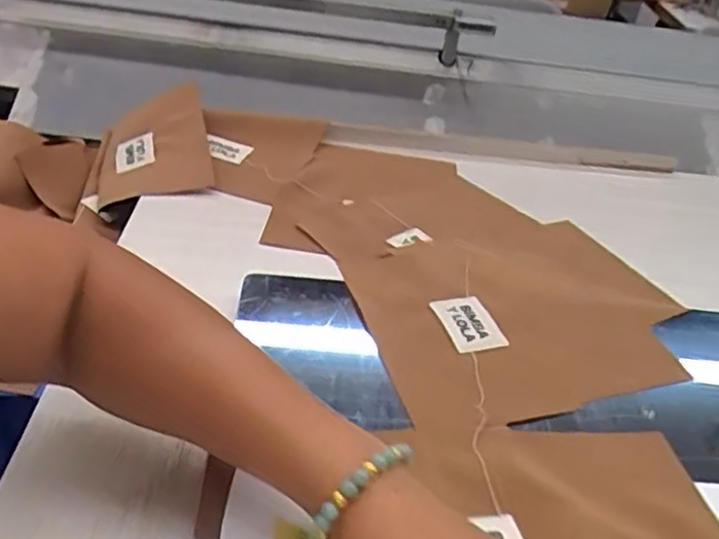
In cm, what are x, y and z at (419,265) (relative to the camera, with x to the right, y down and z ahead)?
(5.0, -0.3, 56.7)

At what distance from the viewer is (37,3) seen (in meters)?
1.143

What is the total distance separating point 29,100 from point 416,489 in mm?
968

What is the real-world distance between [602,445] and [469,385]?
9.2cm

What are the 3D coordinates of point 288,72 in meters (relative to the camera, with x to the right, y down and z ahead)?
(-0.123, -0.341, 1.160)

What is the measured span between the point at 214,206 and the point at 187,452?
303 mm

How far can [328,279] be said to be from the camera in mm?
548

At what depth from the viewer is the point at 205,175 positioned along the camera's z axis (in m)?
0.683

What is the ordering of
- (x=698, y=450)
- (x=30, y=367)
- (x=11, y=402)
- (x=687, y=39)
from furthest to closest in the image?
(x=687, y=39)
(x=11, y=402)
(x=698, y=450)
(x=30, y=367)

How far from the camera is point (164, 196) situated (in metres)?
0.649

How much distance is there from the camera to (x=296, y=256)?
59.7 cm

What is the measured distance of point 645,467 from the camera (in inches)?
16.02

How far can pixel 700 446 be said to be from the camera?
0.425 metres

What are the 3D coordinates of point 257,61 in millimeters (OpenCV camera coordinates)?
(-178, -363, 1169)

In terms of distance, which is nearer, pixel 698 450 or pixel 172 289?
pixel 172 289

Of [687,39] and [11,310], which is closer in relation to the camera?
[11,310]

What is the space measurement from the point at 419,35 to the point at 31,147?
0.714 metres

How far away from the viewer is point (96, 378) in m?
0.377

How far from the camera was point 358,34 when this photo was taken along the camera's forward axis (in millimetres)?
1222

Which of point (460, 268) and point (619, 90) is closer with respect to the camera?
point (460, 268)

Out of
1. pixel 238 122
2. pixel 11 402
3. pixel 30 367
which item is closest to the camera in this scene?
pixel 30 367

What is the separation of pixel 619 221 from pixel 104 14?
921 mm

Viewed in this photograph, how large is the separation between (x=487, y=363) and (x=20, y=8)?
3.459ft
